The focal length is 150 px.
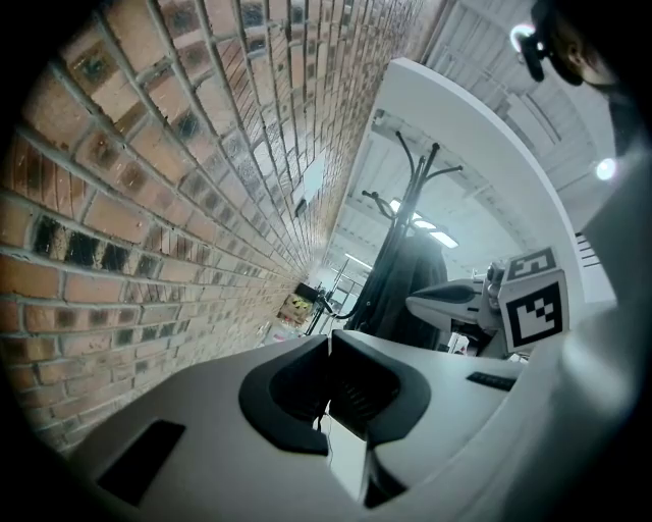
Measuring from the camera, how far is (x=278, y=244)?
813mm

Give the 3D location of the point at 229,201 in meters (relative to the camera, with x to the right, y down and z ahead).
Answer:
(-0.245, -0.147, 0.335)

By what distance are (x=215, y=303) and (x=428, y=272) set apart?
25.79 inches

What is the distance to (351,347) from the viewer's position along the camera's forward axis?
0.083 metres

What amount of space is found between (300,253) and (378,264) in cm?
112.8

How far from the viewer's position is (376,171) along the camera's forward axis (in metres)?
1.910

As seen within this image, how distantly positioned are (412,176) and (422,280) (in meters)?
0.433

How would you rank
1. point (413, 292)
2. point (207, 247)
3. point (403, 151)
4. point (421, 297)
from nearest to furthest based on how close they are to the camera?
point (421, 297) → point (413, 292) → point (207, 247) → point (403, 151)

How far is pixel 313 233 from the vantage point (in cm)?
153.9

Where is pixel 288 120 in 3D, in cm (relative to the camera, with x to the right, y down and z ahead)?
(-10.8, -39.2, 33.8)

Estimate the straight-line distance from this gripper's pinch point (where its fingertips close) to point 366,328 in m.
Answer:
0.173

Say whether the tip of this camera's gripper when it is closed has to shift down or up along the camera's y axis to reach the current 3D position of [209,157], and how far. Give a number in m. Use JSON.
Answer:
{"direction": "up", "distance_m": 0.247}

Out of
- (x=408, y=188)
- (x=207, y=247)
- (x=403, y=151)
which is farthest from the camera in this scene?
(x=403, y=151)

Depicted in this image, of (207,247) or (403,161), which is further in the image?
(403,161)

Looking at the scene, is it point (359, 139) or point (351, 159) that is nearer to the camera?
point (359, 139)

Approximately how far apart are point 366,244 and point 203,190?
3.747 meters

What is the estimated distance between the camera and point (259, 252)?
2.104 feet

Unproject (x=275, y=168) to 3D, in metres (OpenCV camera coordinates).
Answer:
(-0.163, -0.289, 0.431)

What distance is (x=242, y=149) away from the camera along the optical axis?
10.86 inches

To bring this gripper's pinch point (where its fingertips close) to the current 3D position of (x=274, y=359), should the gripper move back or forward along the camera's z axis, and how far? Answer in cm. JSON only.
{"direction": "back", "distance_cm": 4.0}

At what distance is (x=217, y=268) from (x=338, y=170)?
110.6cm

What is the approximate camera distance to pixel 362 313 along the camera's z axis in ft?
1.108

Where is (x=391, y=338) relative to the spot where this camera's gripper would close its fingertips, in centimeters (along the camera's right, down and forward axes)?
(9.1, 6.9, 10.2)

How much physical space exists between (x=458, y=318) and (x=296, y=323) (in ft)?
7.472

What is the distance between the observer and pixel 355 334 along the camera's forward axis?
0.096m

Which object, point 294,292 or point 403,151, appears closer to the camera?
point 403,151

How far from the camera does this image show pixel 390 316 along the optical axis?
23.0cm
